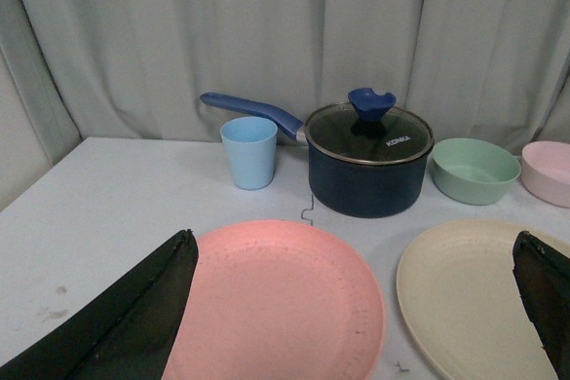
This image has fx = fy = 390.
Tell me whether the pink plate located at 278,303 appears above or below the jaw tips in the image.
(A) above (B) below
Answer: (B)
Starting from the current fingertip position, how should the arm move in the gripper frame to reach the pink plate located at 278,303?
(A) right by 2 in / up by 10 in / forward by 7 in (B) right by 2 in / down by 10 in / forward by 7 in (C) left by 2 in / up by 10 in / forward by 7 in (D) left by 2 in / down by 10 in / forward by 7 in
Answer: (D)
